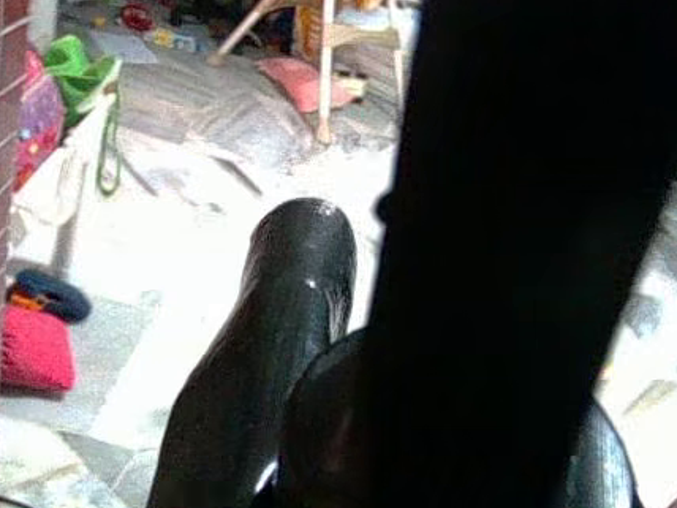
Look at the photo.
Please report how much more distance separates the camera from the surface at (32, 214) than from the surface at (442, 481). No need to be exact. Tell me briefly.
The surface at (32, 214) is farther by 0.71 m.
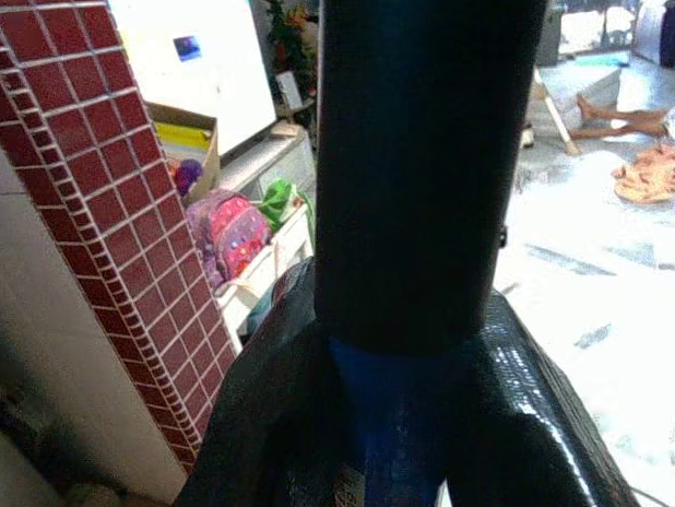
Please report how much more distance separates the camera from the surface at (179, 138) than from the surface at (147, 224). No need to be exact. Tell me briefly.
The surface at (179, 138) is farther by 0.48 m.
